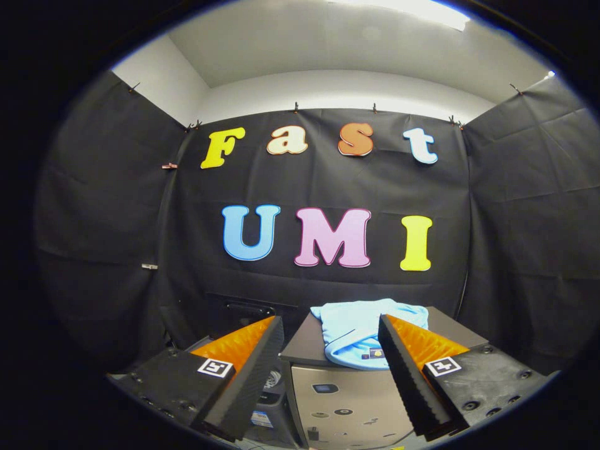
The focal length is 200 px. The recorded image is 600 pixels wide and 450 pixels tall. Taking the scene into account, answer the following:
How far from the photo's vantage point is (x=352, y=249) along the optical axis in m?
0.914

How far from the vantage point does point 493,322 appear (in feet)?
1.589

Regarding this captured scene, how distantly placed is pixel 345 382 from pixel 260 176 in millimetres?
1085

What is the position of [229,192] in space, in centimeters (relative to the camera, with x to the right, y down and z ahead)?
(-40.4, -20.9, 110.8)

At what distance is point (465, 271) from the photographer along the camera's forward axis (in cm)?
76.2

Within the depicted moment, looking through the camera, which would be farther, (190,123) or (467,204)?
(190,123)

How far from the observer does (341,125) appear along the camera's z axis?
1.060 m

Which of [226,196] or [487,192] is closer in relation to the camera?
[487,192]

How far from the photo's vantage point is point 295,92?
1303 millimetres

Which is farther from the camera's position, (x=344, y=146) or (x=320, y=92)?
(x=320, y=92)

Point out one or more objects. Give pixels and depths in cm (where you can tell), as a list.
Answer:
- light blue garment (360, 330)
- box-shaped cabinet (460, 334): 25.8 cm
- dark cable (464, 288)

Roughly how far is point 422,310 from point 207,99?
2.434 meters

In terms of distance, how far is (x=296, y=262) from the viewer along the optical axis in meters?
0.951

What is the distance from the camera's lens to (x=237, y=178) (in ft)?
3.673

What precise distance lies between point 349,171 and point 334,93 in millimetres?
861

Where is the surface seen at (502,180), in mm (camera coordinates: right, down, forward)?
(921, -261, 579)

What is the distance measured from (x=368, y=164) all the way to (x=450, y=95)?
1.312 meters

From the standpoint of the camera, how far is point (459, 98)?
1.035 metres
